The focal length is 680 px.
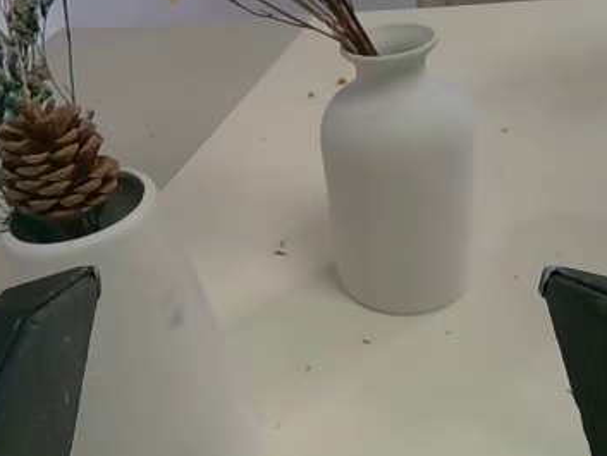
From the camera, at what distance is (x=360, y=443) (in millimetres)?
304

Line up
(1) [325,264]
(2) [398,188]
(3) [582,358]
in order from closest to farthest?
(3) [582,358], (2) [398,188], (1) [325,264]

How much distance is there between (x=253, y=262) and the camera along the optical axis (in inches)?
16.73

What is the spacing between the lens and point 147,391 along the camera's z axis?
233 mm

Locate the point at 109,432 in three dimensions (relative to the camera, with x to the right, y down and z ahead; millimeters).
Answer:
(-70, 74, 239)

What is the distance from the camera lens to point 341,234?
355 mm

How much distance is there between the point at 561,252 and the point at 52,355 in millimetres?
358

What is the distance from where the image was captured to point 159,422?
9.45 inches

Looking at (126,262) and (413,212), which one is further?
(413,212)

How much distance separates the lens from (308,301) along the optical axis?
38.7 cm

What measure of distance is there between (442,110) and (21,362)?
27.3 centimetres

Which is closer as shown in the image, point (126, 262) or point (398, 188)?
point (126, 262)

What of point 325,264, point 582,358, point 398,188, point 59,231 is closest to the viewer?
point 582,358

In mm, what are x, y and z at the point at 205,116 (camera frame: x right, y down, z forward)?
(-90, -103, 621)

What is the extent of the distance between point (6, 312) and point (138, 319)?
5.77 inches

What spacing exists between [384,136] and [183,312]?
131 mm

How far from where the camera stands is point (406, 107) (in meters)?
0.31

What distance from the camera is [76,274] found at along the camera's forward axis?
0.10m

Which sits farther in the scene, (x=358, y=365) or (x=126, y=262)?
(x=358, y=365)

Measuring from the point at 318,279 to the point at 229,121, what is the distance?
0.827ft

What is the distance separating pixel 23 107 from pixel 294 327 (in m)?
0.21

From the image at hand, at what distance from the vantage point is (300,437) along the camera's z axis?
1.021 ft

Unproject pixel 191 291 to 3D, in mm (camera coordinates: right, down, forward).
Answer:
(-40, 23, 243)
